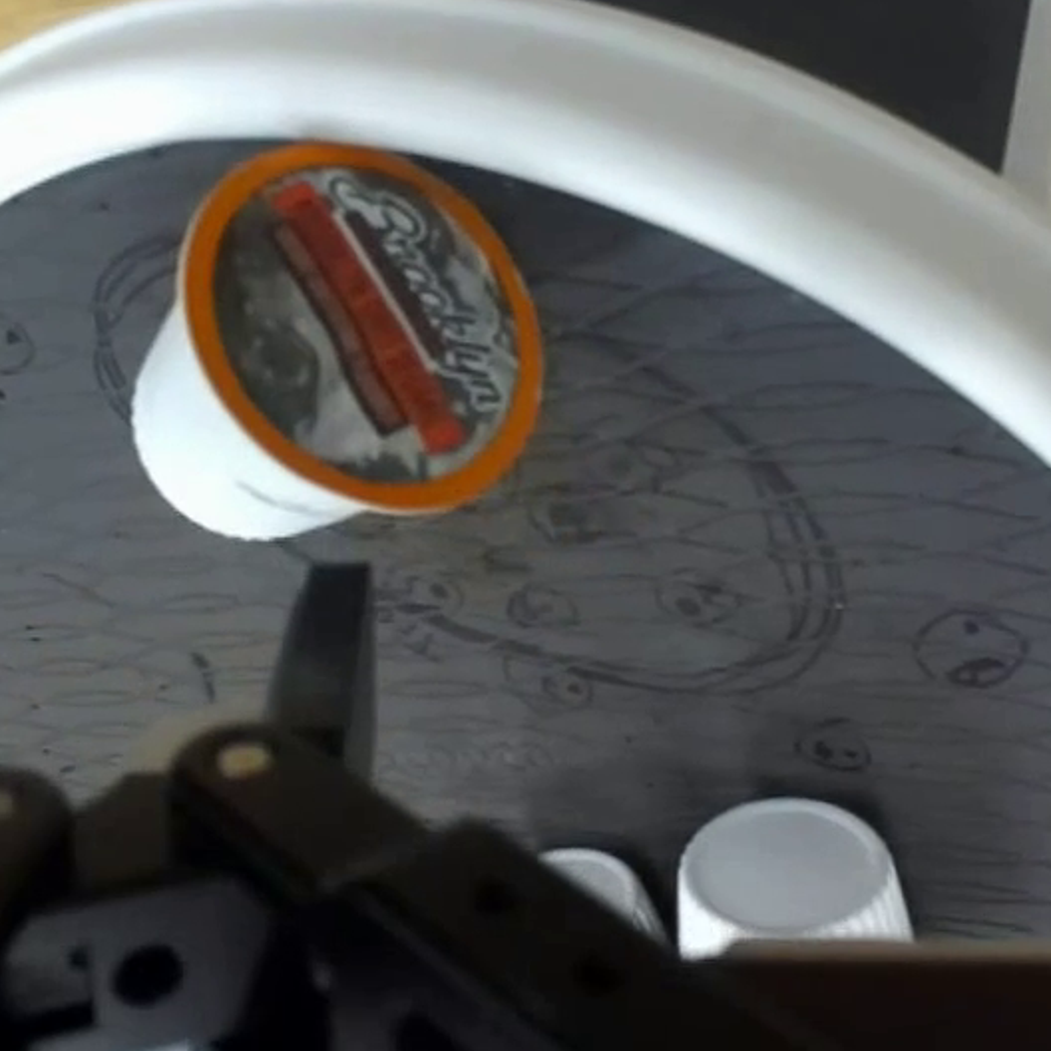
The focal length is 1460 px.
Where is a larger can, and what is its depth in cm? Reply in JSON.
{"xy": [793, 862], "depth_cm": 24.4}
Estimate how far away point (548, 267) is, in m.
0.203
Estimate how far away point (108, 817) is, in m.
0.115
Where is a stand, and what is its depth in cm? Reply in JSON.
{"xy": [624, 98], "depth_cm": 18.1}
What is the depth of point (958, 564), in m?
0.214
